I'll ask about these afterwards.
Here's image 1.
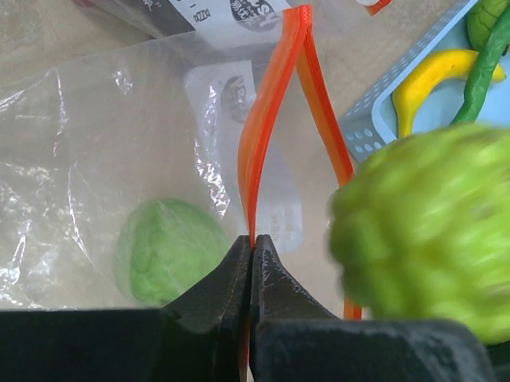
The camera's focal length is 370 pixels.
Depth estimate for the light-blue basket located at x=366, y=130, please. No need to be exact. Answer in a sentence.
From the viewpoint of this photo, the light-blue basket located at x=366, y=130 is 30 cm away.
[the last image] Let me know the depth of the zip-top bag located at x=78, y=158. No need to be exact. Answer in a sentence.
The depth of the zip-top bag located at x=78, y=158 is 30 cm.
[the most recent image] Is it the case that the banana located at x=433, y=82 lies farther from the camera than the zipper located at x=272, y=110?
yes
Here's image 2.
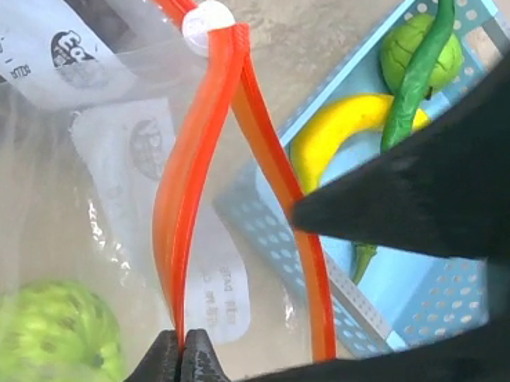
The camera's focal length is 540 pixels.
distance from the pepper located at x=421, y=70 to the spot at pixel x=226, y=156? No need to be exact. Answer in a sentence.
The actual distance between the pepper located at x=421, y=70 and the spot at pixel x=226, y=156 is close to 17 cm.
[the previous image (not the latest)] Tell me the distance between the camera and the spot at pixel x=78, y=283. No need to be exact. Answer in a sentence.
By my estimate, the spot at pixel x=78, y=283 is 30 cm from the camera.
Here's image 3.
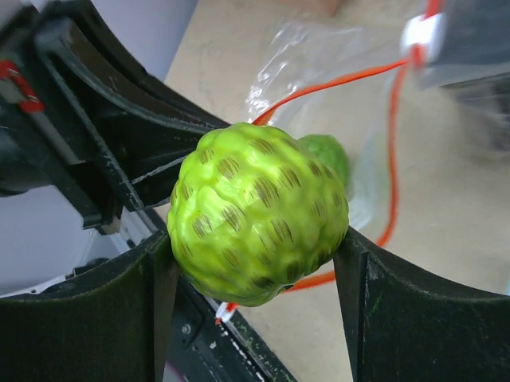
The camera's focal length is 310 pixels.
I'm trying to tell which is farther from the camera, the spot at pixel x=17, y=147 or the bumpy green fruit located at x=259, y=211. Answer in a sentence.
Ranking the spot at pixel x=17, y=147 and the bumpy green fruit located at x=259, y=211 by depth, the farther comes out as the spot at pixel x=17, y=147.
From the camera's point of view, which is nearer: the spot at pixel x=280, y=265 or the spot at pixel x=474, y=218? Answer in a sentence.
Of the spot at pixel x=280, y=265 and the spot at pixel x=474, y=218, the one in front from the camera's view is the spot at pixel x=280, y=265.
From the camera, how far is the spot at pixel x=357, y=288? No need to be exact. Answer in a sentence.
The distance from the camera to the spot at pixel x=357, y=288 is 11 cm.
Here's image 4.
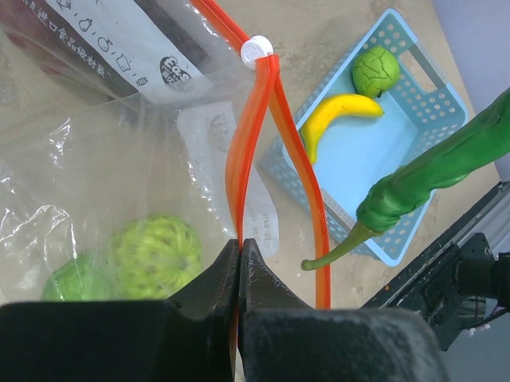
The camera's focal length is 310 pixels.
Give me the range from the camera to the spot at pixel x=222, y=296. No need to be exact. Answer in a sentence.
The distance between the camera and the spot at pixel x=222, y=296 comes out to 8 cm.
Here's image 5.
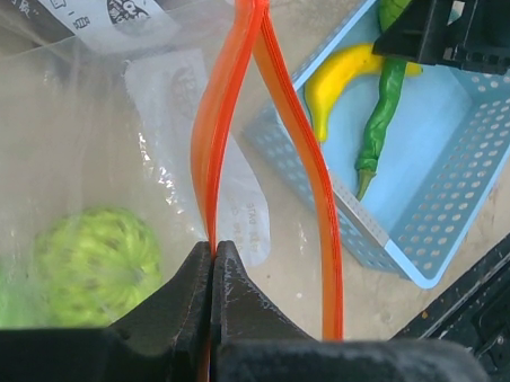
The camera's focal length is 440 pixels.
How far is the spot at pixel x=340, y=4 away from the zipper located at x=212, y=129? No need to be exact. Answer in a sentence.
distance from the spot at pixel x=340, y=4 to the zipper located at x=212, y=129 is roughly 39 cm
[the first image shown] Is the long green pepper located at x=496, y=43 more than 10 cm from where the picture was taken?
yes
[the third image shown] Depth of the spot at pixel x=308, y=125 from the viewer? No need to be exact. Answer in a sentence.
The depth of the spot at pixel x=308, y=125 is 39 cm.
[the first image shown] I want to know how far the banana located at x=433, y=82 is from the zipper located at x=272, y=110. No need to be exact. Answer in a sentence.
Going straight from the banana located at x=433, y=82 to the zipper located at x=272, y=110 covers 30 cm.
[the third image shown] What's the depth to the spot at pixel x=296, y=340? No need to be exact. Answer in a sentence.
The spot at pixel x=296, y=340 lies at roughly 37 cm from the camera.
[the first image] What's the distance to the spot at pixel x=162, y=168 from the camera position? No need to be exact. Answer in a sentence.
The depth of the spot at pixel x=162, y=168 is 31 cm.
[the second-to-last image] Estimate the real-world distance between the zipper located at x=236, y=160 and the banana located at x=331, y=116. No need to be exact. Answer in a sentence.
Taking depth into account, the zipper located at x=236, y=160 and the banana located at x=331, y=116 are 30 cm apart.
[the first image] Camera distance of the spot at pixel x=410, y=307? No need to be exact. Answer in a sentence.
By my estimate, the spot at pixel x=410, y=307 is 10 cm from the camera.
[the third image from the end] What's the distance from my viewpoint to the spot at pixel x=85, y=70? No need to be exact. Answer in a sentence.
The camera sees the spot at pixel x=85, y=70 at a depth of 12 cm.
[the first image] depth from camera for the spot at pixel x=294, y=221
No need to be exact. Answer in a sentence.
By my estimate, the spot at pixel x=294, y=221 is 26 cm from the camera.
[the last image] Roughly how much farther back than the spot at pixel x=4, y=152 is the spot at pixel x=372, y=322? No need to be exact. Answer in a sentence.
The additional distance from the camera to the spot at pixel x=372, y=322, beyond the spot at pixel x=4, y=152, is 14 cm.
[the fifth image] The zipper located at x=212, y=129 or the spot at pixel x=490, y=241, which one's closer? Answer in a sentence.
Looking at the spot at pixel x=490, y=241 and the zipper located at x=212, y=129, what sits nearer the lens is the zipper located at x=212, y=129.
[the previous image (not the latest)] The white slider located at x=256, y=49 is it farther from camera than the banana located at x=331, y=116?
no
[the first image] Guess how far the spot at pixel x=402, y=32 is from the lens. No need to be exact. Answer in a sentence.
Seen from the camera, the spot at pixel x=402, y=32 lies at a depth of 39 cm.
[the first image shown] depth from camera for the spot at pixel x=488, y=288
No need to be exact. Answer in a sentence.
Measured from the camera, the spot at pixel x=488, y=288 is 9 cm away.
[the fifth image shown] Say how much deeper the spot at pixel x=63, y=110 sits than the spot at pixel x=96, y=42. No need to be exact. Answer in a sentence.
The camera's distance to the spot at pixel x=63, y=110 is greater than its distance to the spot at pixel x=96, y=42 by 10 cm.
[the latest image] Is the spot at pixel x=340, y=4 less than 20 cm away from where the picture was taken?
no
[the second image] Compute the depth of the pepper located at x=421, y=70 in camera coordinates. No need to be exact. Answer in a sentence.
The camera sees the pepper located at x=421, y=70 at a depth of 44 cm.
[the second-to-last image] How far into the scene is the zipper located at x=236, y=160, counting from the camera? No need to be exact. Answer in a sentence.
The distance between the camera and the zipper located at x=236, y=160 comes out to 15 cm.
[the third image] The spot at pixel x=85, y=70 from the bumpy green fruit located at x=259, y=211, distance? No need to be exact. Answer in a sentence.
The bumpy green fruit located at x=259, y=211 lies at a distance from the spot at pixel x=85, y=70 of about 9 cm.
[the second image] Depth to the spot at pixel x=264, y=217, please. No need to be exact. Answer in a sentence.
Measured from the camera, the spot at pixel x=264, y=217 is 35 cm away.
